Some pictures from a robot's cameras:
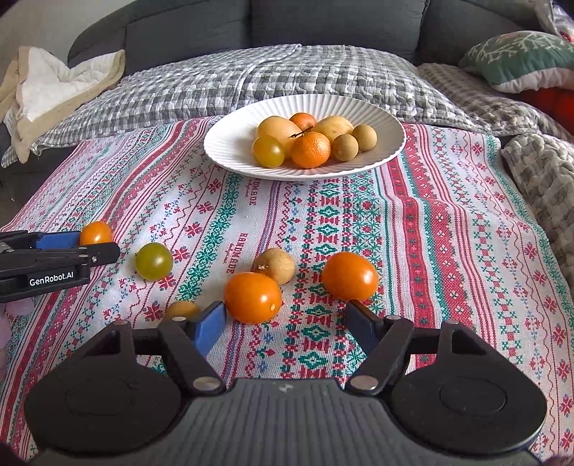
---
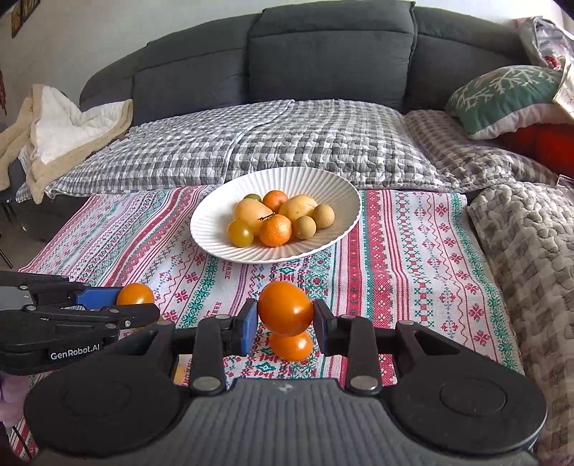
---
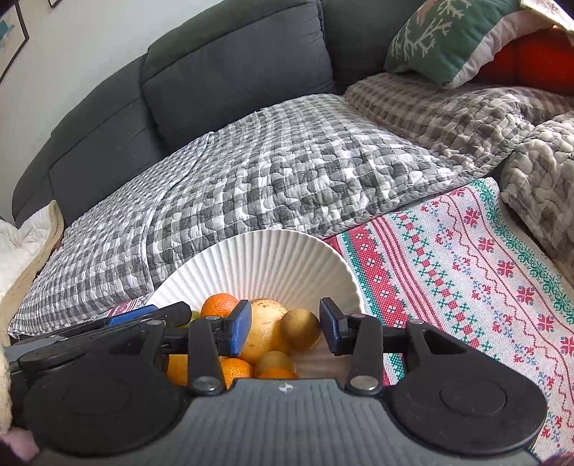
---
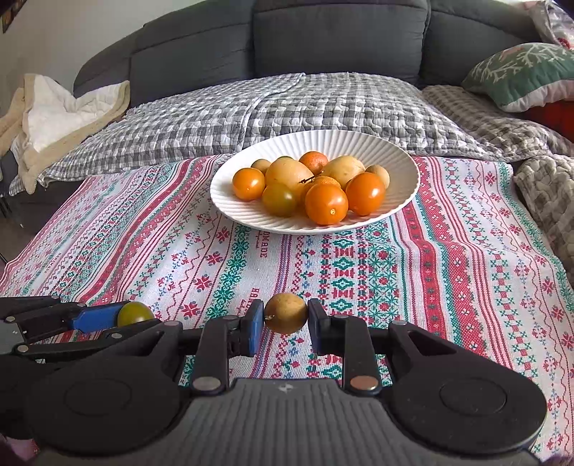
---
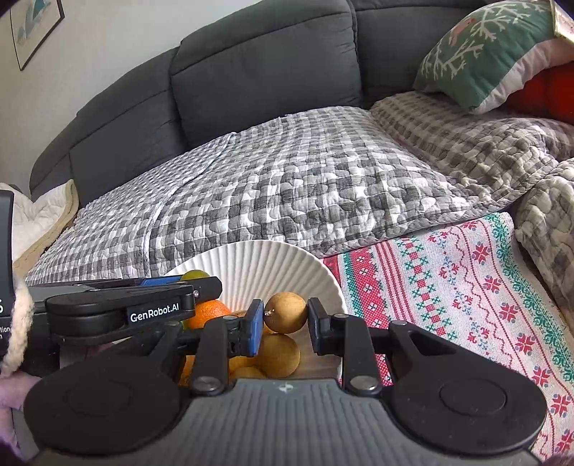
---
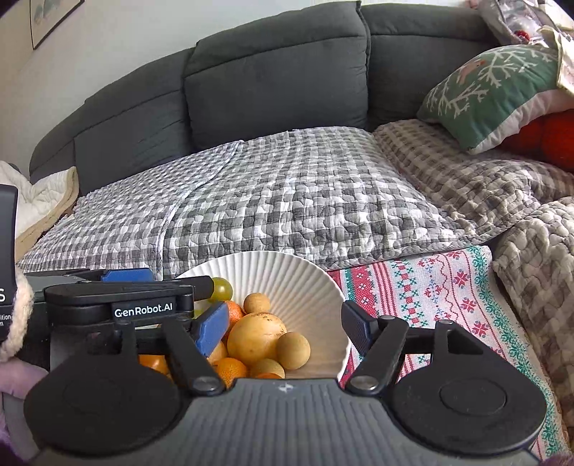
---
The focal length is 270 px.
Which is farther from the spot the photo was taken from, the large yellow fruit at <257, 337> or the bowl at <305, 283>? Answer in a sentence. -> As for the large yellow fruit at <257, 337> and the bowl at <305, 283>, the farther away is the bowl.
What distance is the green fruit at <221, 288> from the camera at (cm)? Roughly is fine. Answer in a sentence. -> Looking through the camera, the green fruit at <221, 288> is about 24 cm away.
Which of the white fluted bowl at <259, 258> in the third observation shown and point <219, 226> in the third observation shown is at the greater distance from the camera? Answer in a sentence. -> Of the white fluted bowl at <259, 258> in the third observation shown and point <219, 226> in the third observation shown, the more distant from the viewpoint is point <219, 226> in the third observation shown.
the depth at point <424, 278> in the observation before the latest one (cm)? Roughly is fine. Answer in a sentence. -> The range from the camera to point <424, 278> in the observation before the latest one is 18 cm.
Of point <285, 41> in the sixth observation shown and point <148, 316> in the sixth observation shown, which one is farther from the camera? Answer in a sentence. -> Comparing point <148, 316> in the sixth observation shown with point <285, 41> in the sixth observation shown, the object at greater depth is point <285, 41> in the sixth observation shown.
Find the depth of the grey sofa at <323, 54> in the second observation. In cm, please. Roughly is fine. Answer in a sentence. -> The grey sofa at <323, 54> in the second observation sits 69 cm from the camera.
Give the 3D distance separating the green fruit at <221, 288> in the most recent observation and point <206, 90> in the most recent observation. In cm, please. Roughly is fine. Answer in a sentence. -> The green fruit at <221, 288> in the most recent observation and point <206, 90> in the most recent observation sit about 70 cm from each other.
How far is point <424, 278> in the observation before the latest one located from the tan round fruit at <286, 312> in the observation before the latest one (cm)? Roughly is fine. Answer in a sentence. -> A string stretched from point <424, 278> in the observation before the latest one to the tan round fruit at <286, 312> in the observation before the latest one would measure 12 cm.
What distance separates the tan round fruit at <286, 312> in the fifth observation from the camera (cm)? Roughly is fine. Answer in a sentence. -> The tan round fruit at <286, 312> in the fifth observation has a depth from the camera of 13 cm.
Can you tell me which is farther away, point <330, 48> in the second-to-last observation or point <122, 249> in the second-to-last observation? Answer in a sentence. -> As for point <330, 48> in the second-to-last observation and point <122, 249> in the second-to-last observation, the farther away is point <330, 48> in the second-to-last observation.
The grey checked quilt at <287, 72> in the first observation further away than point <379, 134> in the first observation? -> yep
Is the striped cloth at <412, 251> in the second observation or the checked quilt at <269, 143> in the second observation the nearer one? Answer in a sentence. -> Of the checked quilt at <269, 143> in the second observation and the striped cloth at <412, 251> in the second observation, the one nearer the lens is the striped cloth.
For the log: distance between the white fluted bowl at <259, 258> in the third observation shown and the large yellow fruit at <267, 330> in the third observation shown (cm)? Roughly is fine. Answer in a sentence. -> The estimated distance from the large yellow fruit at <267, 330> in the third observation shown to the white fluted bowl at <259, 258> in the third observation shown is 8 cm.
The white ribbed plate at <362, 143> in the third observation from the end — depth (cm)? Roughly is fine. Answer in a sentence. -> The z-distance from the camera to the white ribbed plate at <362, 143> in the third observation from the end is 30 cm.
